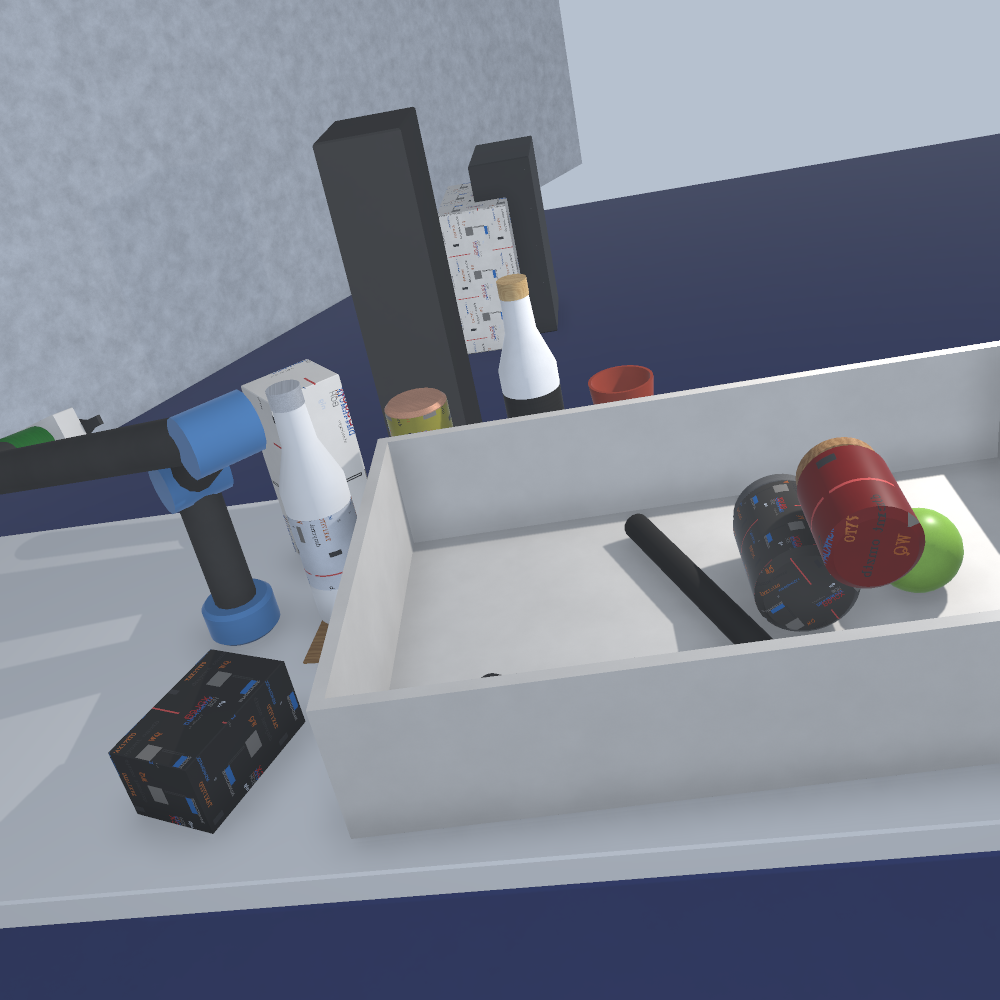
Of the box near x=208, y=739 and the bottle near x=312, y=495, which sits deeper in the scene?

I think the bottle.

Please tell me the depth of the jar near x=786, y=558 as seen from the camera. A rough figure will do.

That's 0.8 m.

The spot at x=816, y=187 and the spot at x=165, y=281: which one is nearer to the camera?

Pretty sure it's the spot at x=165, y=281.

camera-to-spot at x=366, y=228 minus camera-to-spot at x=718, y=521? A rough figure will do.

Around 1.2 m deeper.

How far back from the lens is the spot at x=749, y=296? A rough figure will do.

3.8 m.

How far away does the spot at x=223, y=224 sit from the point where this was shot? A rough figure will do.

It's 4.1 m away.

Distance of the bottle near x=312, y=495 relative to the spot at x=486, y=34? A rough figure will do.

They're about 4.7 m apart.

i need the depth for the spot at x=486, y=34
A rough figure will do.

It's about 5.1 m away.

